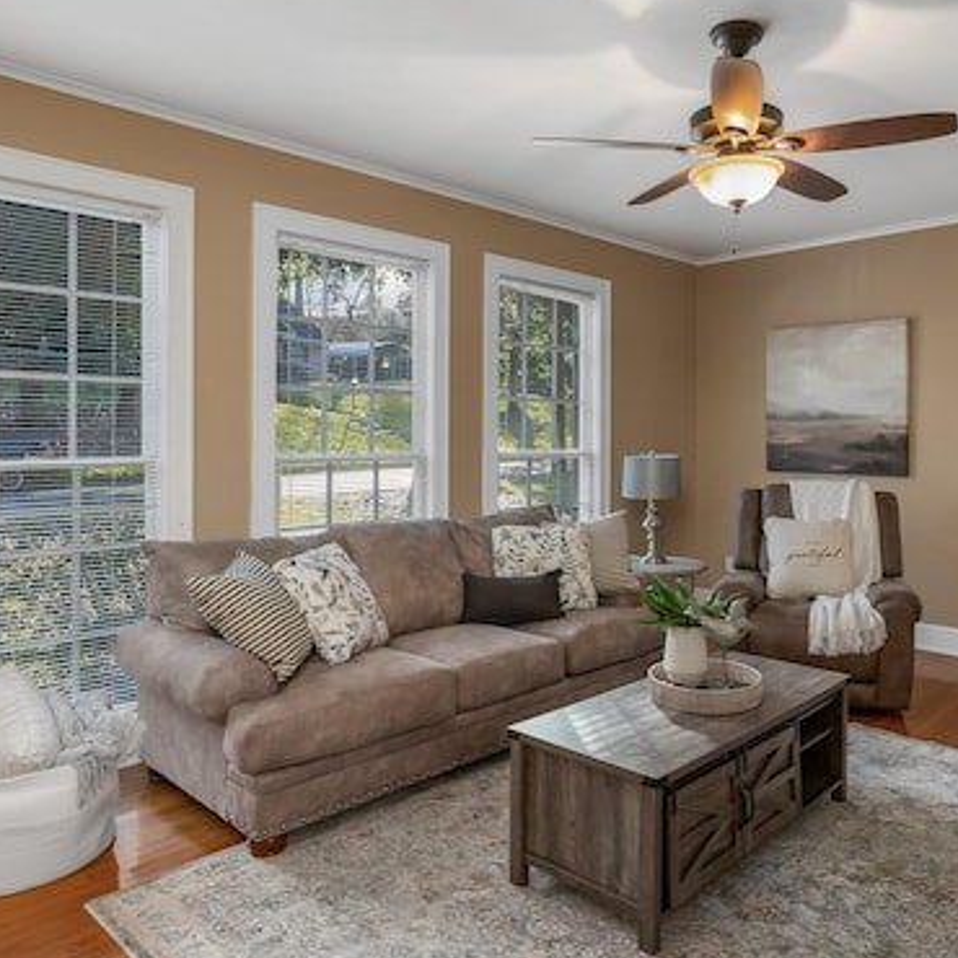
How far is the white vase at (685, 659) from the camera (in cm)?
270.1
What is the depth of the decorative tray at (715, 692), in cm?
262.0
